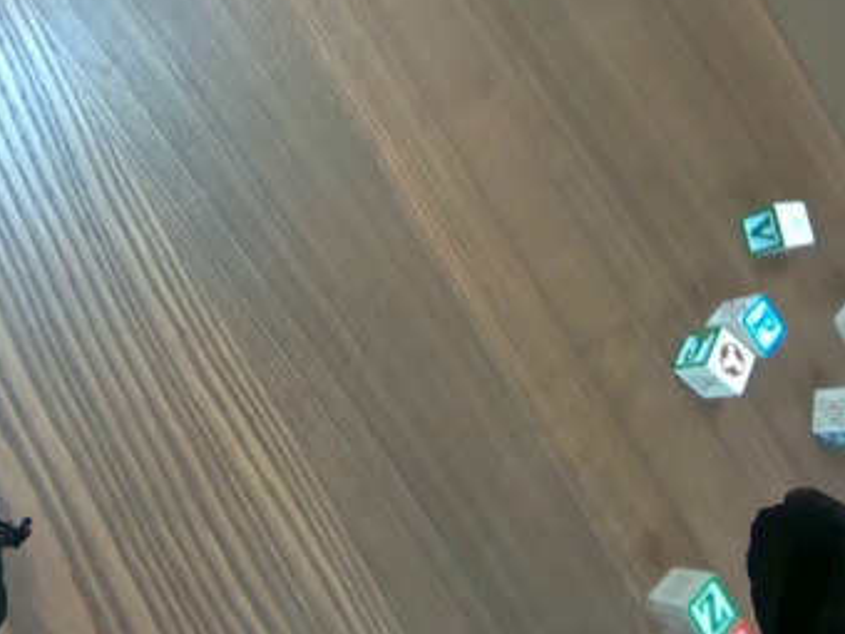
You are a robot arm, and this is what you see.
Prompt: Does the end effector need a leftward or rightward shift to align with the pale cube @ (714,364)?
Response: Going by the photo, right.

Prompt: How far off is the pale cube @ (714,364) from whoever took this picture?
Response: Maybe 0.473 m.

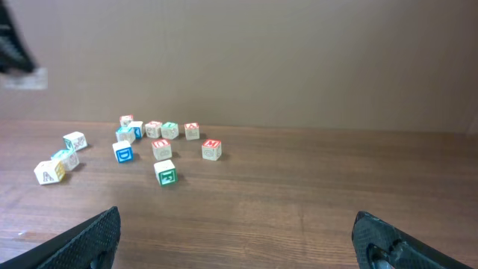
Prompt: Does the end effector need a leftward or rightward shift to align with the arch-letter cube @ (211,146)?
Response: Going by the photo, left.

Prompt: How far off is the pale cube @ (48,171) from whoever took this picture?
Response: Maybe 0.408 m.

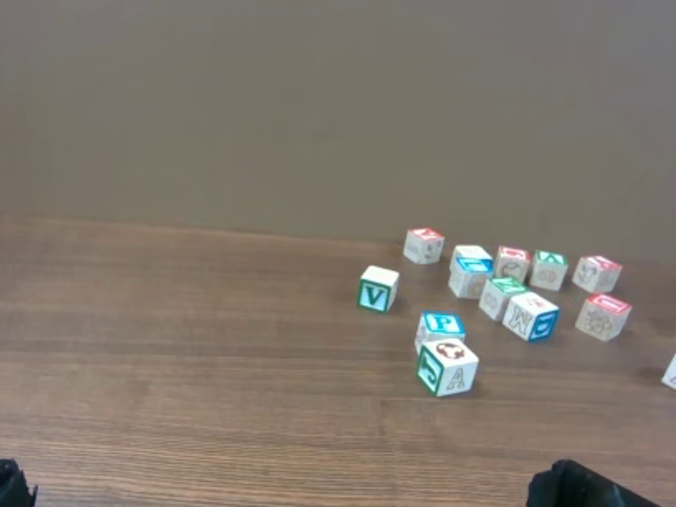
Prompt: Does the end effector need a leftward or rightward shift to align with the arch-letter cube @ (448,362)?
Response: Going by the photo, right.

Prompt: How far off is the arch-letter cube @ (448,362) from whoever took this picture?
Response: Maybe 0.379 m.

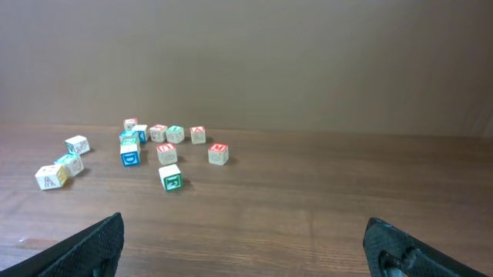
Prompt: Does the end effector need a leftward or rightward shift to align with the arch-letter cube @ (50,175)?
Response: Going by the photo, left.

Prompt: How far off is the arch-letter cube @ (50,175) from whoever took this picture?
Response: Maybe 0.407 m.

